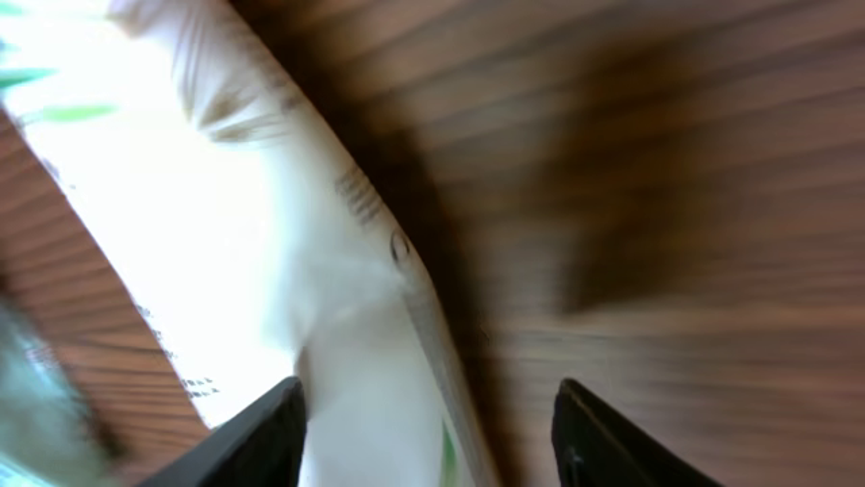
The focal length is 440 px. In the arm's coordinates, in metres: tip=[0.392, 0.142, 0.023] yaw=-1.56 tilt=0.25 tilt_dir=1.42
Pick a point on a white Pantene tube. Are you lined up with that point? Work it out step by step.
White Pantene tube: at (235, 215)
Spot straight below the gripper: (439, 372)
Gap right in the image ≈ -0.039 m
Gap up in the image ≈ 0.039 m
Image right, in the arm's axes = (cos(yaw), sin(yaw)) = (cos(-1.56), sin(-1.56)) = (0.011, -1.000)
Image up, in the arm's axes = (-sin(yaw), cos(yaw)) = (1.000, 0.011)
Move = gap right × image right + gap up × image up = -0.039 × (0.011, -1.000) + 0.039 × (1.000, 0.011) = (0.039, 0.039) m
Goal = tip + move = (0.392, 0.142) + (0.039, 0.039) = (0.431, 0.181) m
Distance to move = √(0.039² + 0.039²) = 0.055 m
Lined up (within 0.02 m)? 0.055 ≥ 0.02, so no
